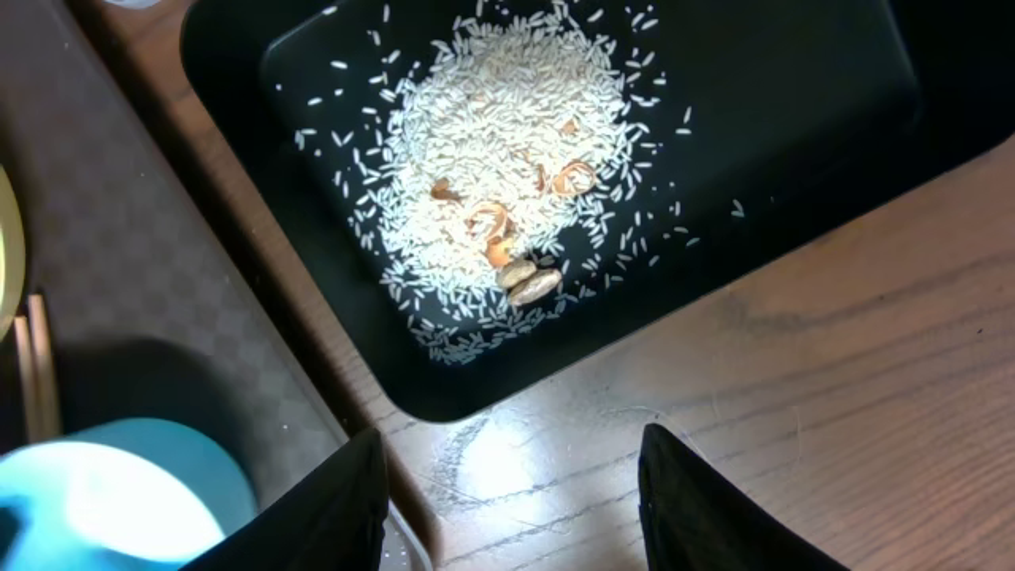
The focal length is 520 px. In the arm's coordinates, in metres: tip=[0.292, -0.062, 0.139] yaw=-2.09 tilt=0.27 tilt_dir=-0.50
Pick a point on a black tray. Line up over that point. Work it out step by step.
Black tray: at (822, 135)
Where the gripper would land: (505, 306)
Gap right in the picture ≈ 0.139 m
Gap up in the picture ≈ 0.079 m
Picture right, in the arm's axes = (cos(yaw), sin(yaw)) = (cos(-2.09), sin(-2.09)) = (-0.496, -0.868)
Picture up, in the arm's axes = (-sin(yaw), cos(yaw)) = (0.868, -0.496)
Move = gap right · picture right + gap up · picture up = 0.139 · (-0.496, -0.868) + 0.079 · (0.868, -0.496) = (0.000, -0.160) m
Goal = tip + move = (0.292, -0.062) + (0.000, -0.160) = (0.292, -0.222) m
Distance to move = √(0.000² + (-0.160)²) = 0.160 m
Lined up before moving (within 0.02 m)? 0.160 ≥ 0.02, so no
